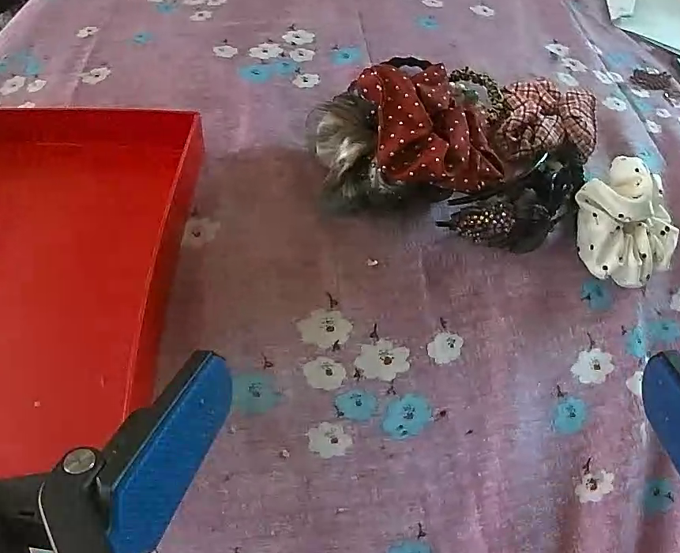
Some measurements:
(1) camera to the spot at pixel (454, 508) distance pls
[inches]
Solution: 8.5
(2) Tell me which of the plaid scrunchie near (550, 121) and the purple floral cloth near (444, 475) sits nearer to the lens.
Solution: purple floral cloth
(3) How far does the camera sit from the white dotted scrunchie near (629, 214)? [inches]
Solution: 10.1
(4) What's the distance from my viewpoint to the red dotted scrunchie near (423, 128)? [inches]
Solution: 9.3
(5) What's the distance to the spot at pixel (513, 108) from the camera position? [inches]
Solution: 13.1
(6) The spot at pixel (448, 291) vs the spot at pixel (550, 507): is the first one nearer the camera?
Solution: no
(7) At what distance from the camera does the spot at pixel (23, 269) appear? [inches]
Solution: 10.2
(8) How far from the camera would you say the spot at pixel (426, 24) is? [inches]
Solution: 16.4
